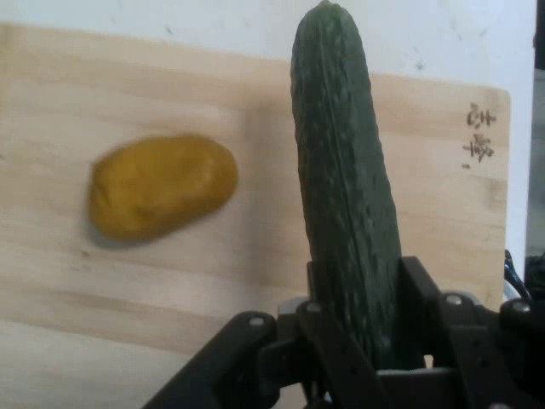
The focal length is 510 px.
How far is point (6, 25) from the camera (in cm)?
38.7
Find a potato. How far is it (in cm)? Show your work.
Pixel: (154, 185)
Edge pixels: (88, 211), (232, 157)
Apparent size = √((232 − 88)² + (211 − 157)²) = 154 px
Real size ≈ 9.0 cm
Depth = focal length × real size ÷ apparent size = 510 × 9.0 ÷ 154 = 29.8 cm
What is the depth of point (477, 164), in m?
0.351
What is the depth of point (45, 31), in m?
0.385
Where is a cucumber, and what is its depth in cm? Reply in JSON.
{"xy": [349, 208], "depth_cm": 17.7}
